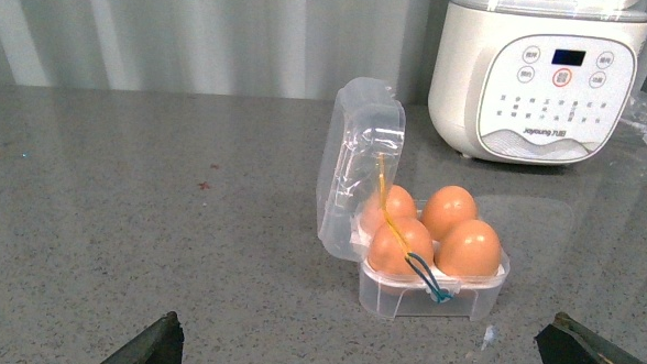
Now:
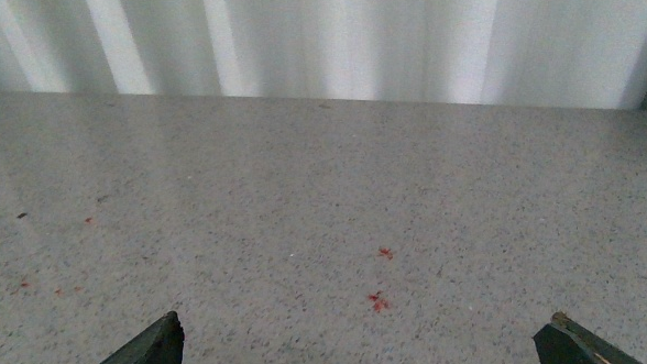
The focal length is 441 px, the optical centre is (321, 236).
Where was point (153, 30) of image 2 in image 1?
[49, 34]
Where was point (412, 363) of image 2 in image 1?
[215, 211]
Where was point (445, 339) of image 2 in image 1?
[238, 202]
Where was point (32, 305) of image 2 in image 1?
out of view
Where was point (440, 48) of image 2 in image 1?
[273, 56]
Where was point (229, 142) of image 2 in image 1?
[114, 119]
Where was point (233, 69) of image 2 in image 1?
[118, 68]
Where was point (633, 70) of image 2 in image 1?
[399, 75]
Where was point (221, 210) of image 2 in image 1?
[105, 154]
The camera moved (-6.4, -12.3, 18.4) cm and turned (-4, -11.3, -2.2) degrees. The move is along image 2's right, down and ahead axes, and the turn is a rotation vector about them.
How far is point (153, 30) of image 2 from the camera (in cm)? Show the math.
In image 1: (49, 34)
Lens distortion: small
With the camera's turn undone = (49, 34) rotated by (4, 11.3, 2.2) degrees = (158, 8)
Parallax in y = 8 − 30 = -22 px
Pixels from centre = 8 − 236 = -228 px
Depth = (focal length × move down − pixels from centre × move ahead) / parallax = (441 × (-12.3) − (-228) × 18.4) / (-22) = (-5424.3 − (-4195.2)) / (-22) = -1229.1 / (-22) = 55.9 cm
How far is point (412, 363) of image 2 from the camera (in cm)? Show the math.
In image 1: (215, 211)
Lens distortion: small
With the camera's turn undone = (215, 211) rotated by (4, 11.3, 2.2) degrees = (305, 179)
Parallax in y = 179 − 363 = -184 px
Pixels from centre = 179 − 236 = -57 px
Depth = (focal length × move down − pixels from centre × move ahead) / parallax = (441 × (-12.3) − (-57) × 18.4) / (-184) = (-5424.3 − (-1048.8)) / (-184) = -4375.5 / (-184) = 23.8 cm
